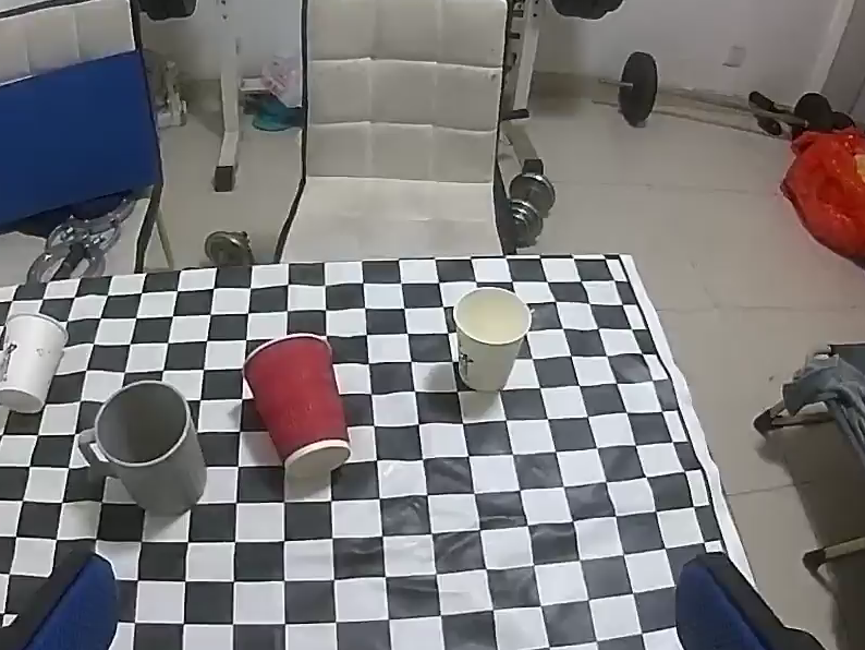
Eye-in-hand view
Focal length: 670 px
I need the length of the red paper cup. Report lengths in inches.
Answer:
Around 5.2 in long.
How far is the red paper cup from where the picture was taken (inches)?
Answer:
The red paper cup sits about 23.7 in away.
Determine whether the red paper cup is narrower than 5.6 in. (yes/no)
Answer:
yes
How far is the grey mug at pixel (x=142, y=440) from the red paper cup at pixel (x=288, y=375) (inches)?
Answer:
That's roughly 5.8 in.
